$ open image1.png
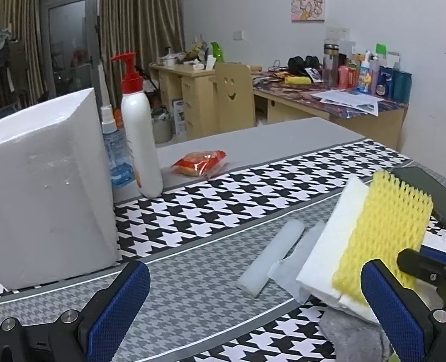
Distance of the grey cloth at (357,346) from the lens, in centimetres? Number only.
12.9
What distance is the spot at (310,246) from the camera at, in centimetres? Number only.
25.5
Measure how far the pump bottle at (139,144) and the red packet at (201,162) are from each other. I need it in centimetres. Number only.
10.7
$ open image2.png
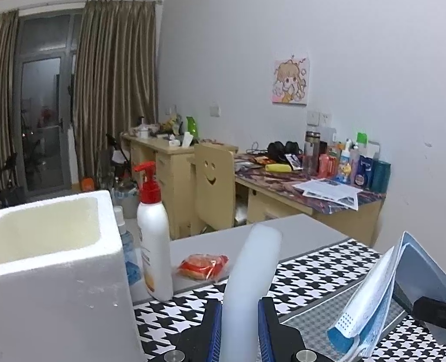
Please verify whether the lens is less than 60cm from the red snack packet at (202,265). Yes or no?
Yes
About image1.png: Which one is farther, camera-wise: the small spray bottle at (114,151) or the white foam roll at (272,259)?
small spray bottle
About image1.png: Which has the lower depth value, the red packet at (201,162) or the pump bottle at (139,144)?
pump bottle
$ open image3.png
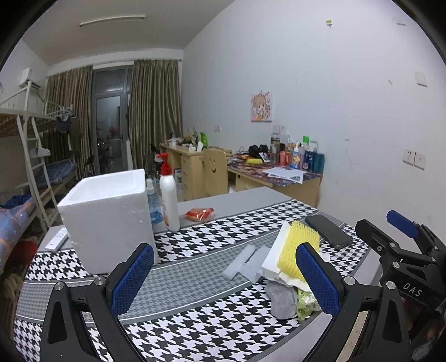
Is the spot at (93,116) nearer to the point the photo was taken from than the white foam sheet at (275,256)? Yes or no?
No
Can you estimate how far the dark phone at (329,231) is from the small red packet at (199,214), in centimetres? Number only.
37.2
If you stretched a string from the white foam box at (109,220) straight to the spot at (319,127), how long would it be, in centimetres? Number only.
135.1
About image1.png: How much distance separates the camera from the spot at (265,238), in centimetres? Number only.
27.5
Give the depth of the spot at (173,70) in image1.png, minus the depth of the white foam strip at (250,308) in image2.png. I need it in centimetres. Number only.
197.8
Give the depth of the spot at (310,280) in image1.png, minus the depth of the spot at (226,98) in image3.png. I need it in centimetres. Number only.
-185.7
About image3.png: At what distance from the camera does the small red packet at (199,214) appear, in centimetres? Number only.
48.3
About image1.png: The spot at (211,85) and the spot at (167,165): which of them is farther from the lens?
spot at (211,85)
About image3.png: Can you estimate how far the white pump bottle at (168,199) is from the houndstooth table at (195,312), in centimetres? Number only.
26.2
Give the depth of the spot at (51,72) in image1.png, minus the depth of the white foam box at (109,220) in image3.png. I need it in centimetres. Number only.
259.3
